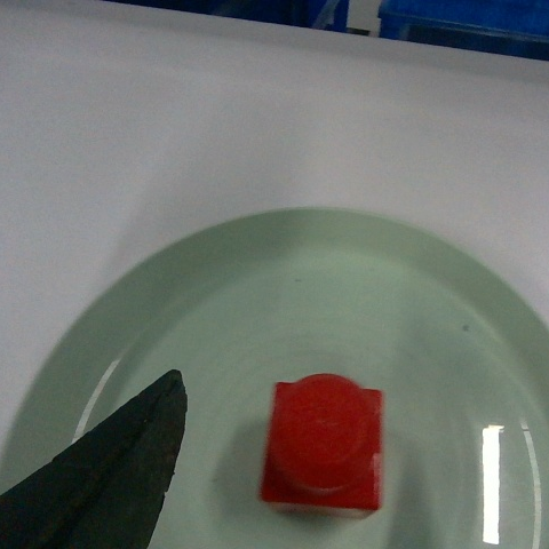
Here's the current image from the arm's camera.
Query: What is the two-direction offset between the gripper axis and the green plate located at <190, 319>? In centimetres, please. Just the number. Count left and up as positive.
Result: [6.5, -2.7]
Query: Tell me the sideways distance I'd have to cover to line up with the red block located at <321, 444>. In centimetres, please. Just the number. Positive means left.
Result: 1.2
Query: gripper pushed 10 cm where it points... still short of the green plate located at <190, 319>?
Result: nope
